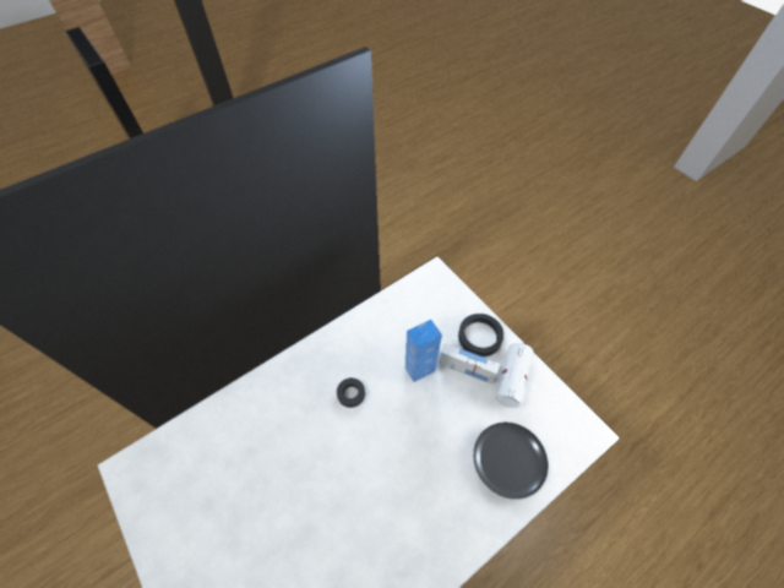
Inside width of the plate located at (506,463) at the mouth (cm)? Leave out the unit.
14.4
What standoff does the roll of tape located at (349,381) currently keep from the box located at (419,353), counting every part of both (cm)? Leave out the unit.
10.1
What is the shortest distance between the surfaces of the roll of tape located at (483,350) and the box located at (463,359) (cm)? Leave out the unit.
2.6
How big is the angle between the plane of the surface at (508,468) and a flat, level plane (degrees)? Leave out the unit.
0
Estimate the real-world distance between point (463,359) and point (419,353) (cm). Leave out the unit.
13.1
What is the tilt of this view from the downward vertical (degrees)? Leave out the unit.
33
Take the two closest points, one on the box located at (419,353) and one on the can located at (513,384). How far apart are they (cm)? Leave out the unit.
13.8
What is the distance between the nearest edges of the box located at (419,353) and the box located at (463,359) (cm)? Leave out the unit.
1.6
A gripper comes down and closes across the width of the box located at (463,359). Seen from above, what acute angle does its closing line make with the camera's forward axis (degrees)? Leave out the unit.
23
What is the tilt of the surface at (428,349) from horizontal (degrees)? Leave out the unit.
90
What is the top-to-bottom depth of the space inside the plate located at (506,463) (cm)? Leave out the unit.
1.2
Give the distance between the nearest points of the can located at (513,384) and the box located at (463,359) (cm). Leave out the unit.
1.2
